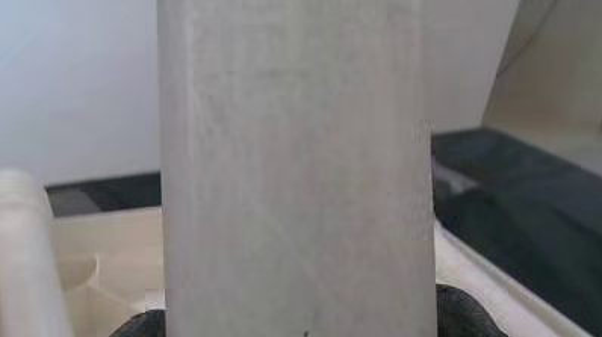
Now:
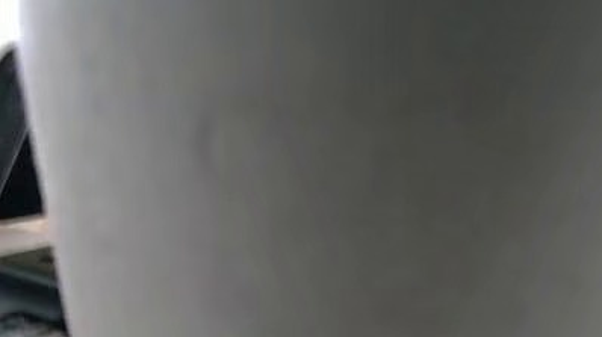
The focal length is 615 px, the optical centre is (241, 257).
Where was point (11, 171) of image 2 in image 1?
out of view
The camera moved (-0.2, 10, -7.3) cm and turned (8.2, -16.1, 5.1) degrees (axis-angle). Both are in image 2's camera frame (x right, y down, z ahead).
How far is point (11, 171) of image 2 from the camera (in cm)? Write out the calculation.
Match in image 1: out of view, so can't triangulate
Depth by eye ~ 13.8 cm
